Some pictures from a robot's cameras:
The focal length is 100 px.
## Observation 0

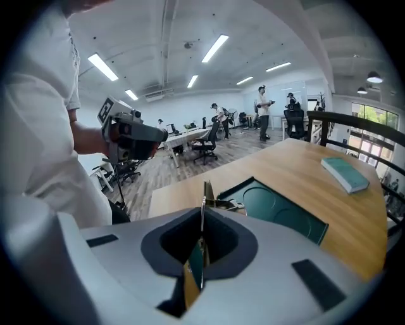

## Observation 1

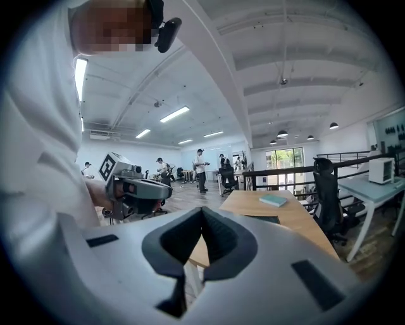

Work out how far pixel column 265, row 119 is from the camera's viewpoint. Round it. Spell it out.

Four hundred forty-eight centimetres

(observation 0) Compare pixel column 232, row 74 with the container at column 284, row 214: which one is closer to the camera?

The container at column 284, row 214

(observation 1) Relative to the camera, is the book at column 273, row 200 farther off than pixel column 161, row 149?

No

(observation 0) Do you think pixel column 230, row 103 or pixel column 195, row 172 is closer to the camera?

Pixel column 195, row 172

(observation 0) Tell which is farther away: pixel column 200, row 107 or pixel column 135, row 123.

Pixel column 200, row 107

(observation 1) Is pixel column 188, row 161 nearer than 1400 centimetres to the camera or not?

Yes

